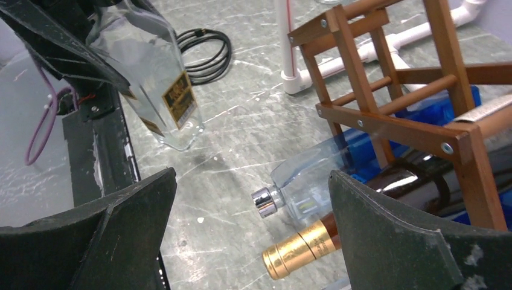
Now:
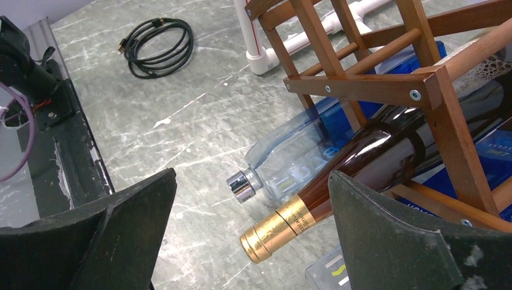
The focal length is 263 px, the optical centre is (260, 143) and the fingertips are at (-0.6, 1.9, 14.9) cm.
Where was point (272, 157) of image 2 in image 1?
[297, 178]
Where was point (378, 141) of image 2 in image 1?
[404, 180]
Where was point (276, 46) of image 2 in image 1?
[313, 73]
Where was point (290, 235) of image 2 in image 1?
[309, 258]
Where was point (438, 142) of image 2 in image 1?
[464, 193]
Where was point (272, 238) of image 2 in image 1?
[292, 258]
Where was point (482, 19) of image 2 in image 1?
out of view
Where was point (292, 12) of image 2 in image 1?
[333, 43]
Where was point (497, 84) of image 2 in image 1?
out of view
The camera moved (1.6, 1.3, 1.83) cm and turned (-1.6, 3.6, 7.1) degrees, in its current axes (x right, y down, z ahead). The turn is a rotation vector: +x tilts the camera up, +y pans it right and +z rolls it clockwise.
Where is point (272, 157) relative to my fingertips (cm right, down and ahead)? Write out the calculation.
In image 1: (297, 178)
Lens distortion: small, but the parallax is too slight for a reliable depth
Estimated depth ~ 28.7 cm
Right of the camera = (x - centre x) * depth / focal length = (272 - 260) * 28.7 / 263 = 1.3 cm
Down from the camera = (y - centre y) * depth / focal length = (157 - 143) * 28.7 / 263 = 1.5 cm
From the fingertips = (right, down, depth) - fingertips = (1.3, 1.5, 28.7) - (-0.6, 1.9, 14.9) = (1.9, -0.4, 13.8) cm
Would closing now pinch that exact spot? no
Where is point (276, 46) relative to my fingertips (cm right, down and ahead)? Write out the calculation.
In image 1: (313, 73)
Lens distortion: small
Corrected for the turn = (313, 73) rotated by (1.6, -3.6, -7.1) degrees = (287, 61)
Parallax in y = 61 - 46 = 15 px
Pixels from centre = 61 - 143 = -82 px
Depth = (focal length * move down - pixels from centre * move ahead) / parallax = (263 * 1.3 - (-82) * 1.83) / 15 = (341.9 - (-150.06)) / 15 = 491.96 / 15 = 32.8 cm
Right of the camera = (x - centre x) * depth / focal length = (276 - 260) * 32.8 / 263 = 2.0 cm
Down from the camera = (y - centre y) * depth / focal length = (46 - 143) * 32.8 / 263 = -12.1 cm
From the fingertips = (right, down, depth) - fingertips = (2.0, -12.1, 32.8) - (-0.6, 1.9, 14.9) = (2.6, -14.0, 17.9) cm
Would closing now pinch that exact spot? no
